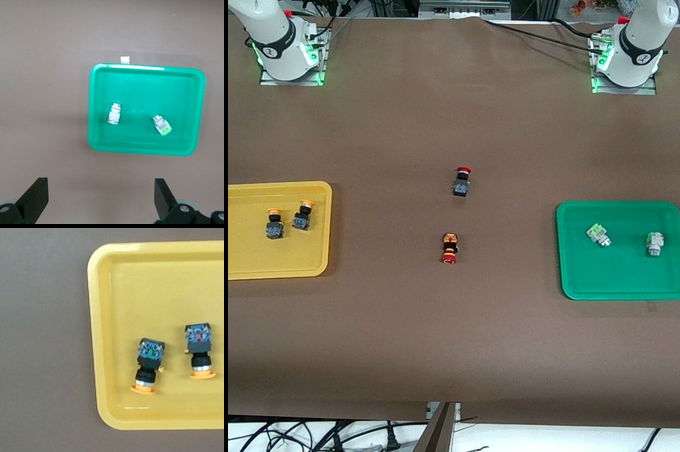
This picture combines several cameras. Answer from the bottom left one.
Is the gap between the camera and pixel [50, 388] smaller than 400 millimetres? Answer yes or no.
no
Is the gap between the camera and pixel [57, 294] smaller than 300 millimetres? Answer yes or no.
no
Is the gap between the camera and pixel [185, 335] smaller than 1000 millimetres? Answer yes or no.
yes
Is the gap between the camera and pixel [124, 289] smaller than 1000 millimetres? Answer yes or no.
yes
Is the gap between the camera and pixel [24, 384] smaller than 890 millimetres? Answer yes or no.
yes
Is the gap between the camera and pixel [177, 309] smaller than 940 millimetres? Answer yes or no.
yes
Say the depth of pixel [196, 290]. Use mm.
558 millimetres
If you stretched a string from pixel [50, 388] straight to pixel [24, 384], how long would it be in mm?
39 millimetres
